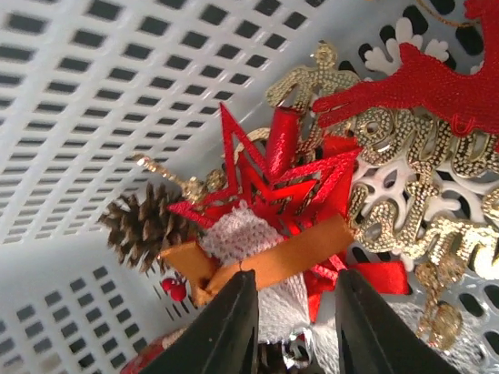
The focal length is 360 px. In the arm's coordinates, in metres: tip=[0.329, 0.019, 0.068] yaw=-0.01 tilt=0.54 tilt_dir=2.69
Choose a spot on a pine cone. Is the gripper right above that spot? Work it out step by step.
Pine cone: at (141, 227)
Spot straight below the gripper: (352, 229)
Error right in the image ≈ -0.101 m
Error up in the image ≈ -0.013 m
Image right, in the arm's axes = (cos(yaw), sin(yaw)) = (cos(-0.01), sin(-0.01)) = (1.000, -0.010)
Image up, in the arm's axes = (-sin(yaw), cos(yaw)) = (0.010, 1.000)
Move = error right * image right + error up * image up = -0.101 * (1.000, -0.010) + (-0.013) * (0.010, 1.000) = (-0.101, -0.012) m
Target = tip + move = (0.329, 0.019) + (-0.101, -0.012) = (0.228, 0.007) m
Length of the move = sqrt((-0.101)^2 + (-0.012)^2) = 0.102 m
Lined up (within 0.02 m)? 0.102 >= 0.02, so no
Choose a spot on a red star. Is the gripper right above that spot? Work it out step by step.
Red star: at (282, 186)
Spot straight below the gripper: (352, 229)
Error right in the image ≈ -0.033 m
Error up in the image ≈ 0.012 m
Image right, in the arm's axes = (cos(yaw), sin(yaw)) = (cos(-0.01), sin(-0.01)) = (1.000, -0.010)
Image up, in the arm's axes = (-sin(yaw), cos(yaw)) = (0.010, 1.000)
Move = error right * image right + error up * image up = -0.033 * (1.000, -0.010) + 0.012 * (0.010, 1.000) = (-0.033, 0.012) m
Target = tip + move = (0.329, 0.019) + (-0.033, 0.012) = (0.296, 0.031) m
Length of the move = sqrt((-0.033)^2 + 0.012^2) = 0.035 m
Lined up (within 0.02 m)? 0.035 >= 0.02, so no
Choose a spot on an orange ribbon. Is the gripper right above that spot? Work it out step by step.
Orange ribbon: at (273, 258)
Spot straight below the gripper: (352, 229)
Error right in the image ≈ -0.024 m
Error up in the image ≈ -0.009 m
Image right, in the arm's axes = (cos(yaw), sin(yaw)) = (cos(-0.01), sin(-0.01)) = (1.000, -0.010)
Image up, in the arm's axes = (-sin(yaw), cos(yaw)) = (0.010, 1.000)
Move = error right * image right + error up * image up = -0.024 * (1.000, -0.010) + (-0.009) * (0.010, 1.000) = (-0.024, -0.009) m
Target = tip + move = (0.329, 0.019) + (-0.024, -0.009) = (0.305, 0.010) m
Length of the move = sqrt((-0.024)^2 + (-0.009)^2) = 0.026 m
Lined up (within 0.02 m)? 0.026 >= 0.02, so no
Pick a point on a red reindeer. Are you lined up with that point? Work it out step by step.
Red reindeer: at (482, 81)
Spot straight below the gripper: (352, 229)
Error right in the image ≈ 0.037 m
Error up in the image ≈ 0.053 m
Image right, in the arm's axes = (cos(yaw), sin(yaw)) = (cos(-0.01), sin(-0.01)) = (1.000, -0.010)
Image up, in the arm's axes = (-sin(yaw), cos(yaw)) = (0.010, 1.000)
Move = error right * image right + error up * image up = 0.037 * (1.000, -0.010) + 0.053 * (0.010, 1.000) = (0.038, 0.053) m
Target = tip + move = (0.329, 0.019) + (0.038, 0.053) = (0.367, 0.072) m
Length of the move = sqrt(0.038^2 + 0.053^2) = 0.065 m
Lined up (within 0.02 m)? 0.065 >= 0.02, so no
